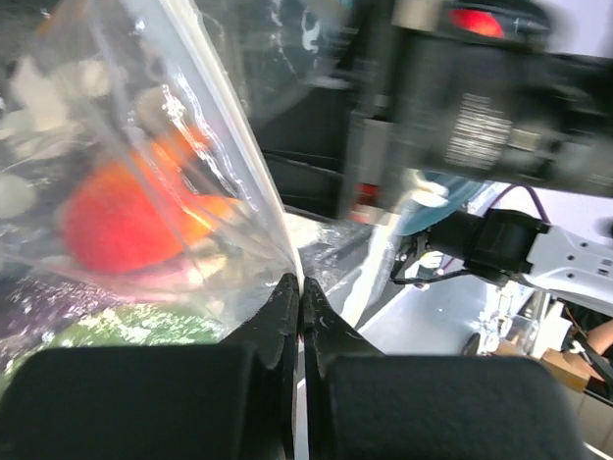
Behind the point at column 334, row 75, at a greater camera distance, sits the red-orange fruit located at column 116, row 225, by 9 centimeters.
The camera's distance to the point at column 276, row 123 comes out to 17 centimeters.
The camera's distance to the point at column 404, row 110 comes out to 14 centimeters.
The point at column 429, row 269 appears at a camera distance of 56 centimeters.
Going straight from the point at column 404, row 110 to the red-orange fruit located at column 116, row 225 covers 19 centimeters.
